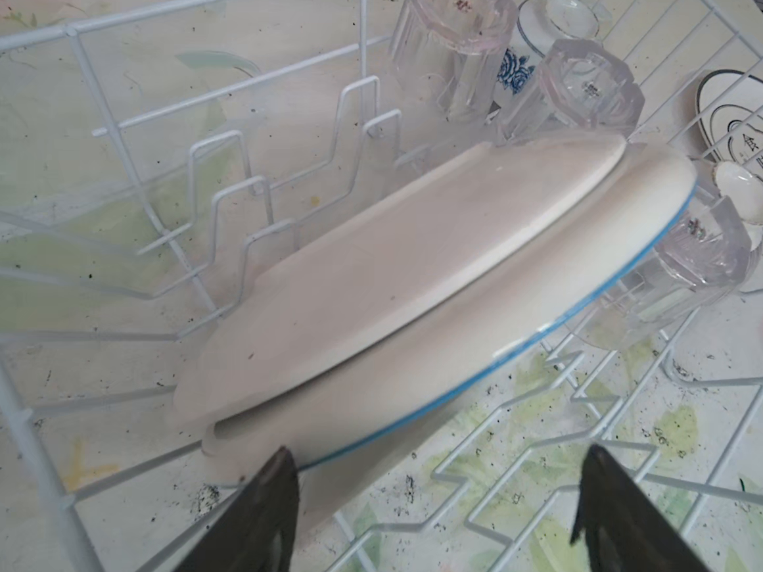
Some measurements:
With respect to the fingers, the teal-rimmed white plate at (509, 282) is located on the right.
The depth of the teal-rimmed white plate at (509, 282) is 4 inches.
